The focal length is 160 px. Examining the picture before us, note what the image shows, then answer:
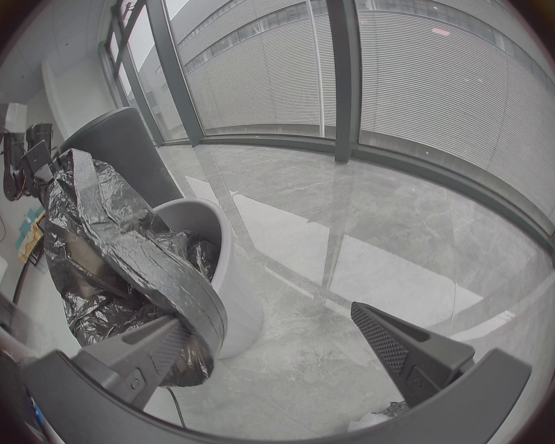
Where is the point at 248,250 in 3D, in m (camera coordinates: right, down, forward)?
(-0.076, 0.077, 0.416)

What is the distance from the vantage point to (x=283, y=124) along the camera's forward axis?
2.819ft

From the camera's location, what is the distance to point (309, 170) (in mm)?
650

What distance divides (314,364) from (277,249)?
0.271 m

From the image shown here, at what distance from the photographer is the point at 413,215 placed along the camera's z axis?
0.400m

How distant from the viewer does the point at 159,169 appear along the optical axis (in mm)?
393

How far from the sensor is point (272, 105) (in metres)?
0.808

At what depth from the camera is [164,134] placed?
5.941ft

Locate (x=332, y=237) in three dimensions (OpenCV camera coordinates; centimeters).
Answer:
(14.2, 4.0, 40.1)

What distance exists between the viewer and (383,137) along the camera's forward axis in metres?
0.582

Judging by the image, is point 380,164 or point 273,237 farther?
point 380,164

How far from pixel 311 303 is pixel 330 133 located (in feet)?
2.595

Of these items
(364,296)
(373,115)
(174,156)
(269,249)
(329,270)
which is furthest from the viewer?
(174,156)

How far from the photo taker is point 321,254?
374mm

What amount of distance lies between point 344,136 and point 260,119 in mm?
600

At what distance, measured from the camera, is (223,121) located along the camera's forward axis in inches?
43.77

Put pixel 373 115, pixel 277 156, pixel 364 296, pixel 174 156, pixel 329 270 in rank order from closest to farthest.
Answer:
pixel 364 296 < pixel 329 270 < pixel 373 115 < pixel 277 156 < pixel 174 156

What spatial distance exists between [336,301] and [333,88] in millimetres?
825

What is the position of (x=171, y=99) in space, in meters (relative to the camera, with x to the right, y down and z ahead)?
(-1.113, -1.303, 1.222)

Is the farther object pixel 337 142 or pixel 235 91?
pixel 235 91

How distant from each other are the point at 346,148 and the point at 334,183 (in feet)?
0.659

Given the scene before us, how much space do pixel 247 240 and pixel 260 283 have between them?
0.134 meters
